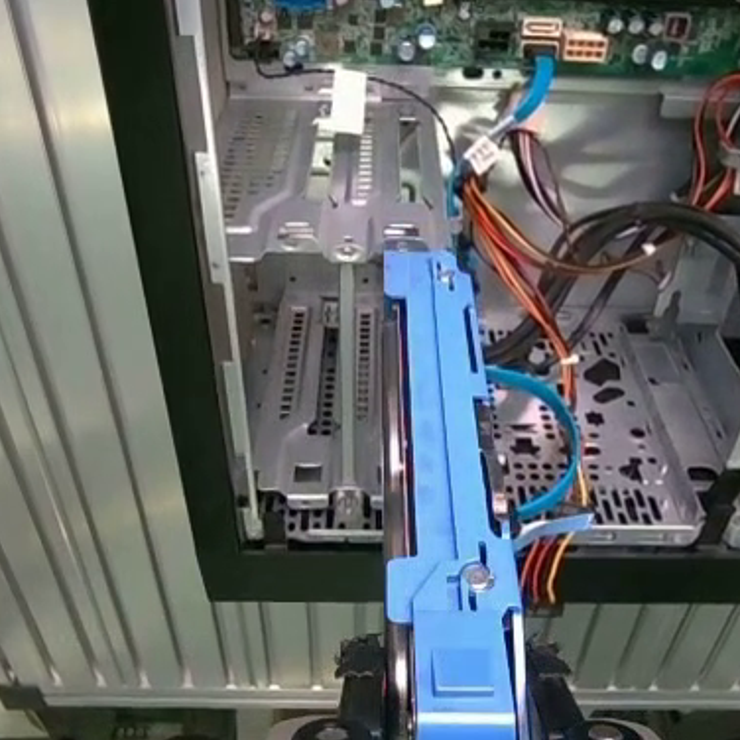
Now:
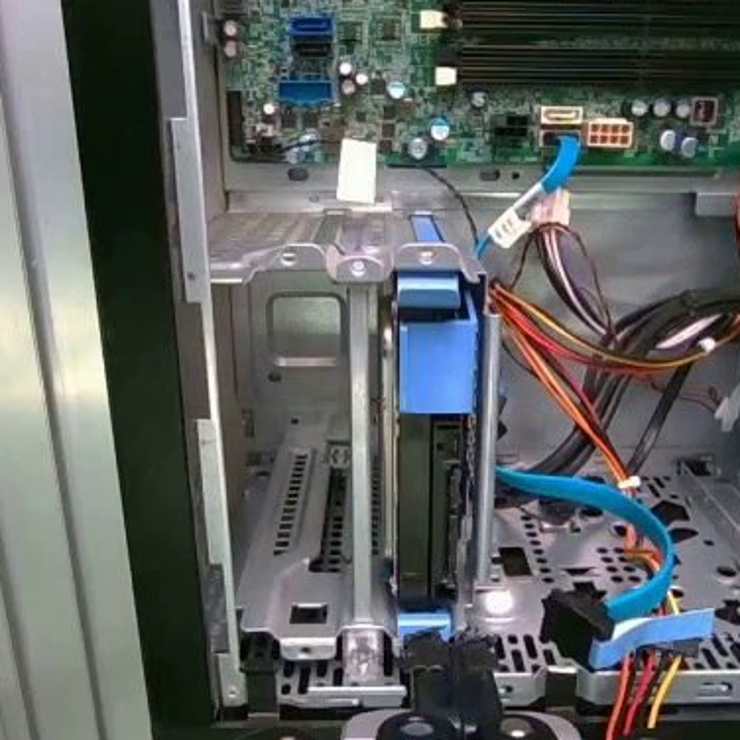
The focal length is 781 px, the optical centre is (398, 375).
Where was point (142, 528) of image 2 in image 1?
[184, 433]
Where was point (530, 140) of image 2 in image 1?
[511, 47]
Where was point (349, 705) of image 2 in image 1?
[338, 541]
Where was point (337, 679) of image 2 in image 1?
[329, 519]
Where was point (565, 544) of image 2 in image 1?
[514, 402]
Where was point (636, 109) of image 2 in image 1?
[613, 25]
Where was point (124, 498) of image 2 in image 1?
[170, 415]
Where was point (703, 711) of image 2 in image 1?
[595, 550]
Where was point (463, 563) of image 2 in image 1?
hidden
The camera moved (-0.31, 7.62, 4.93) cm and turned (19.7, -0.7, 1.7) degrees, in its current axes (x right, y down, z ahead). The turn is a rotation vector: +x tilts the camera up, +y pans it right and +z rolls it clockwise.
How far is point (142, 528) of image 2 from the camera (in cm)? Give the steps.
In image 1: (184, 433)
Lens distortion: small
Corrected for the turn = (184, 433) rotated by (-19.7, 0.7, -1.7) degrees = (181, 728)
Shift in y = 728 - 528 = 200 px
Pixels from centre = 728 - 375 = 353 px
Depth = (focal length * move down - pixels from centre * move ahead) / shift = (781 * 7.62 - 353 * 4.93) / 200 = (5951.22 - 1740.29) / 200 = 4210.93 / 200 = 21.1 cm
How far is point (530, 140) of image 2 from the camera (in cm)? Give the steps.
In image 1: (511, 47)
Lens distortion: small
Corrected for the turn = (511, 47) rotated by (-19.7, 0.7, -1.7) degrees = (506, 330)
Shift in y = 330 - 140 = 190 px
Pixels from centre = 330 - 375 = -45 px
Depth = (focal length * move down - pixels from centre * move ahead) / shift = (781 * 7.62 - (-45) * 4.93) / 190 = (5951.22 - (-221.85)) / 190 = 6173.07 / 190 = 32.5 cm
